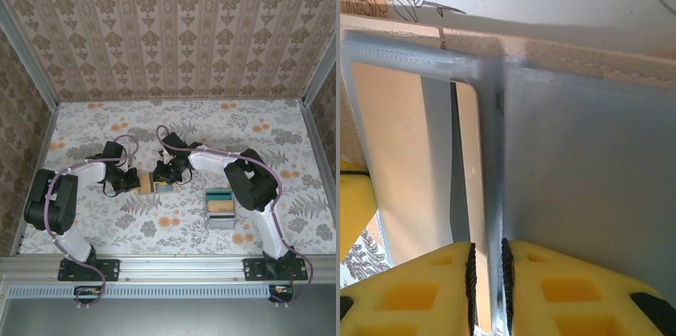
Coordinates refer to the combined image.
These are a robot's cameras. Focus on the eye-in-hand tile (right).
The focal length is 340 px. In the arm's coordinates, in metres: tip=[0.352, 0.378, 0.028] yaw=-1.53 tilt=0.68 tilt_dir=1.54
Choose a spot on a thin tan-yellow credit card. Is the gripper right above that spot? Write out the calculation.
Thin tan-yellow credit card: at (471, 154)
Spot straight below the gripper: (497, 248)
Offset right in the image ≈ -0.008 m
Offset up in the image ≈ 0.028 m
Image right, in the arm's axes = (cos(yaw), sin(yaw)) = (cos(-1.53), sin(-1.53)) = (0.041, -0.999)
Image up, in the arm's axes = (-sin(yaw), cos(yaw)) = (0.999, 0.041)
Move = offset right * image right + offset up * image up = -0.008 * (0.041, -0.999) + 0.028 * (0.999, 0.041) = (0.028, 0.009) m
Target = tip + move = (0.352, 0.378) + (0.028, 0.009) = (0.380, 0.387) m
Distance to move = sqrt(0.028^2 + 0.009^2) = 0.029 m
Lined up (within 0.02 m)? 0.029 >= 0.02, so no
